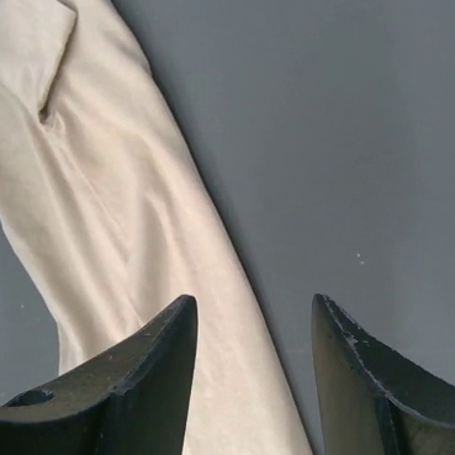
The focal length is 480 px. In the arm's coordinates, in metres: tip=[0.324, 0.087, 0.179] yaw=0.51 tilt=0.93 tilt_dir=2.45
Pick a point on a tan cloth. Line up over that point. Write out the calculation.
Tan cloth: at (9, 22)
Spot straight below the gripper: (368, 264)
Gap right in the image ≈ -0.285 m
Gap up in the image ≈ 0.183 m
Image right, in the arm's axes = (cos(yaw), sin(yaw)) = (cos(0.51), sin(0.51)) = (0.873, 0.488)
Image up, in the arm's axes = (-sin(yaw), cos(yaw)) = (-0.488, 0.873)
Move = gap right * image right + gap up * image up = -0.285 * (0.873, 0.488) + 0.183 * (-0.488, 0.873) = (-0.338, 0.021) m
Goal = tip + move = (0.324, 0.087) + (-0.338, 0.021) = (-0.014, 0.108) m
Distance to move = sqrt((-0.338)^2 + 0.021^2) = 0.339 m
Lined up before the move (within 0.02 m)? 0.339 >= 0.02, so no
